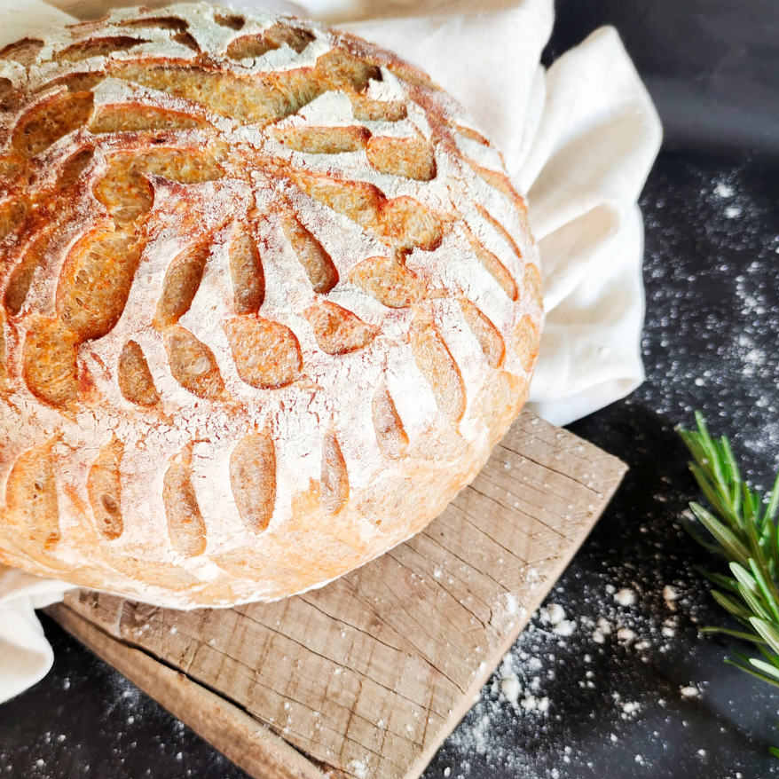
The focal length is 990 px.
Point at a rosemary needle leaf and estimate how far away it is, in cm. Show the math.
Location: (733, 633)
Endpoints: (699, 627), (762, 640)
Size in pixels = √((762 − 699)² + (640 − 627)²) = 64 px
True size ≈ 2.2 cm
Depth = focal length × true size ÷ size in pixels = 990 × 2.2 ÷ 64 = 34.0 cm
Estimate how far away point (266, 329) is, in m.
0.264
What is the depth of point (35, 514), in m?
0.277
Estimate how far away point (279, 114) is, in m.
0.286
